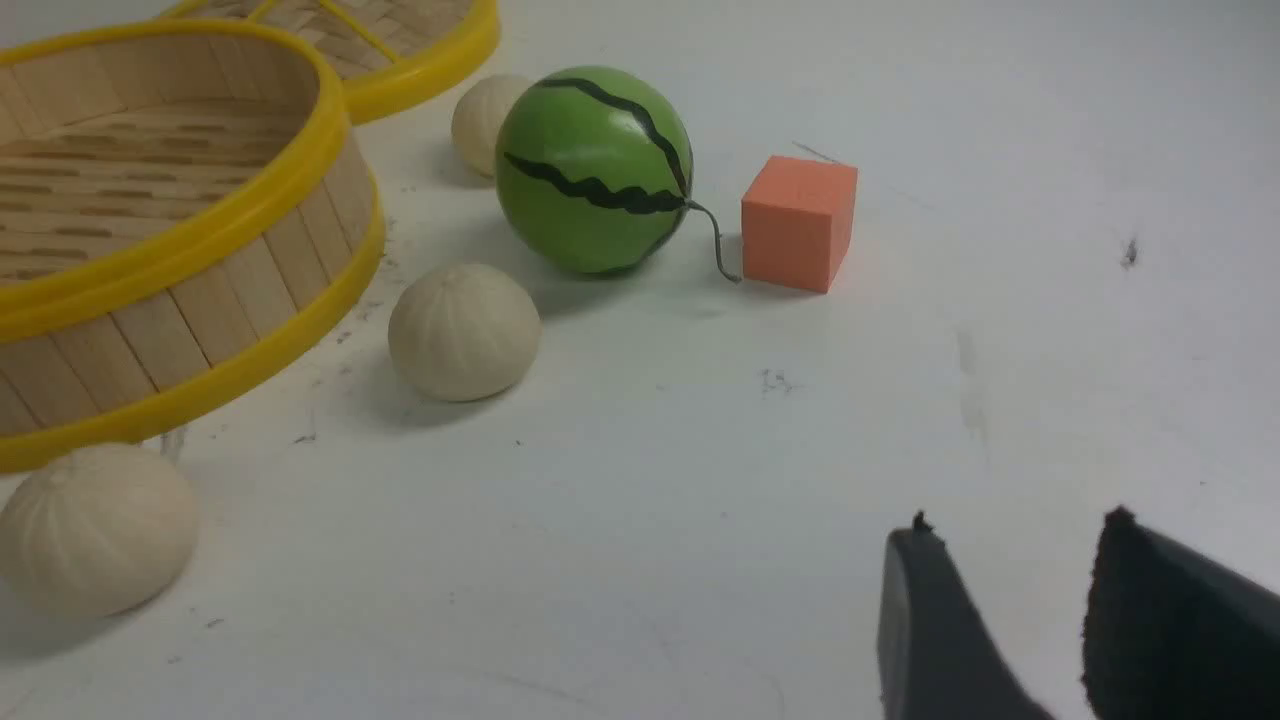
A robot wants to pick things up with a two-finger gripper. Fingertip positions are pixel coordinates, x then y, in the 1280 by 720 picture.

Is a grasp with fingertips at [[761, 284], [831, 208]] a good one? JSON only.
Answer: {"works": true}

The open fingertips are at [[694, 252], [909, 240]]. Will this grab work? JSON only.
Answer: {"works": false, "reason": "blocked"}

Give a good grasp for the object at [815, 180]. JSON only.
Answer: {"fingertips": [[730, 231], [873, 259]]}

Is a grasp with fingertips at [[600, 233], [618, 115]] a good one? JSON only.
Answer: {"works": true}

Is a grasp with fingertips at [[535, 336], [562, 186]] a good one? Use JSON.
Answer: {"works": false, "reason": "finger_hits_object"}

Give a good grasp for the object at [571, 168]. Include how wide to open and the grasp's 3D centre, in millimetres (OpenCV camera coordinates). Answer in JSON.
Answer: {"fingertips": [[483, 174], [699, 179]], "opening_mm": 81, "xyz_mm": [-26, -73, 330]}

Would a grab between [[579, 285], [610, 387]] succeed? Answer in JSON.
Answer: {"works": false, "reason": "misses"}

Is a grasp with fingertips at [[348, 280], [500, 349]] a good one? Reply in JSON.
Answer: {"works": false, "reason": "finger_hits_object"}

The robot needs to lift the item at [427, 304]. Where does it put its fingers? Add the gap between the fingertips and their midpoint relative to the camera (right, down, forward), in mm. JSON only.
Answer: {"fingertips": [[372, 369], [569, 337]], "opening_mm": 69, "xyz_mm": [-66, -8, 318]}

